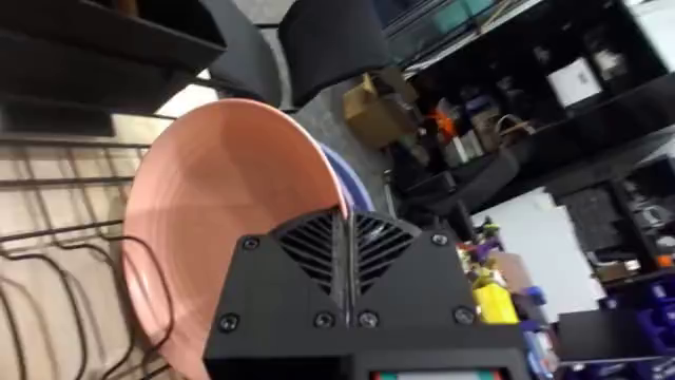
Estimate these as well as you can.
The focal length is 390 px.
depth at the plate at [228, 228] (m)	0.24
dist the plate at [228, 228] to point [66, 353] (m)	0.12
point [599, 136] range from camera (m)	2.73
estimated depth of point [630, 119] (m)	2.57
